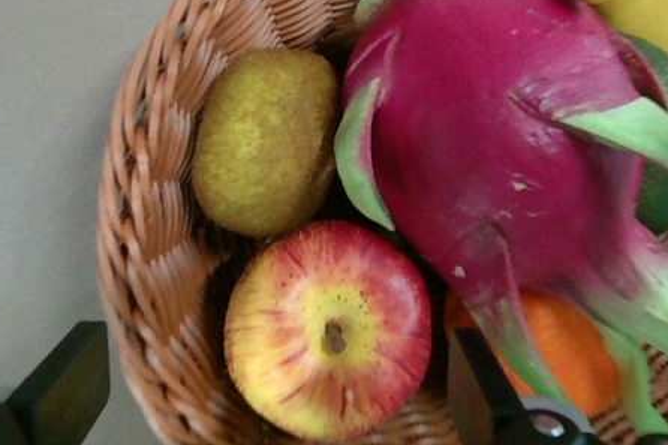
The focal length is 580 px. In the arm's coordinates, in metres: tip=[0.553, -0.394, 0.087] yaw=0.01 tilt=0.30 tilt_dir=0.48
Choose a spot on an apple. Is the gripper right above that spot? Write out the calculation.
Apple: pixel (330, 310)
Going straight down, the gripper lands at: (271, 348)
Offset right in the picture ≈ 0.020 m
Offset up in the picture ≈ 0.009 m
Picture right, in the arm's axes = (cos(yaw), sin(yaw)) = (cos(0.01), sin(0.01)) = (1.000, 0.010)
Picture up, in the arm's axes = (-sin(yaw), cos(yaw)) = (-0.010, 1.000)
Move = offset right × picture right + offset up × picture up = 0.020 × (1.000, 0.010) + 0.009 × (-0.010, 1.000) = (0.020, 0.009) m
Goal = tip + move = (0.553, -0.394) + (0.020, 0.009) = (0.573, -0.385) m
Distance to move = √(0.020² + 0.009²) = 0.022 m
Lined up (within 0.02 m)? 0.022 ≥ 0.02, so no
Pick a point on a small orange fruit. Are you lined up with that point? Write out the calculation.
Small orange fruit: pixel (569, 343)
Going straight down, the gripper lands at: (271, 348)
Offset right in the picture ≈ 0.108 m
Offset up in the picture ≈ -0.010 m
Picture right, in the arm's axes = (cos(yaw), sin(yaw)) = (cos(0.01), sin(0.01)) = (1.000, 0.010)
Picture up, in the arm's axes = (-sin(yaw), cos(yaw)) = (-0.010, 1.000)
Move = offset right × picture right + offset up × picture up = 0.108 × (1.000, 0.010) + (-0.010) × (-0.010, 1.000) = (0.108, -0.009) m
Goal = tip + move = (0.553, -0.394) + (0.108, -0.009) = (0.661, -0.403) m
Distance to move = √(0.108² + (-0.009)²) = 0.108 m
Lined up (within 0.02 m)? 0.108 ≥ 0.02, so no
